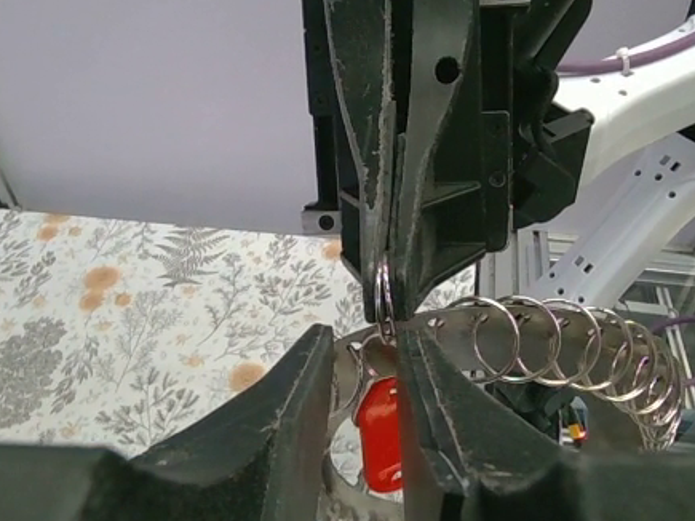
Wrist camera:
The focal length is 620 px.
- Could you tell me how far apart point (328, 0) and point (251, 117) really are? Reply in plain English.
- Taking depth into account, point (328, 0) and point (251, 117) are 25.1 in apart.
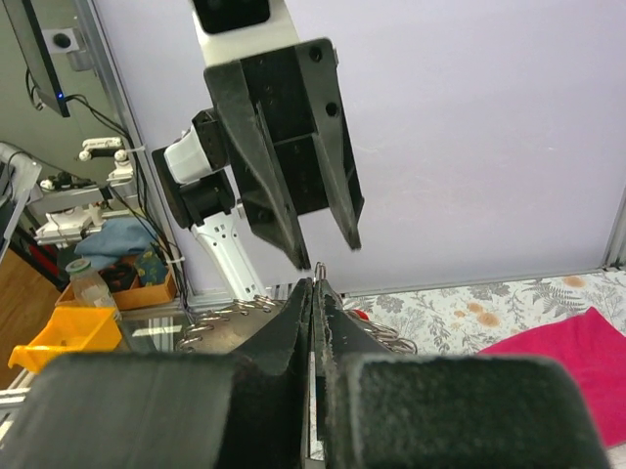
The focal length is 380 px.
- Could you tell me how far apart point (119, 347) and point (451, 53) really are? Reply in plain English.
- Taking depth into account, point (119, 347) and point (451, 53) are 34.7 in apart.
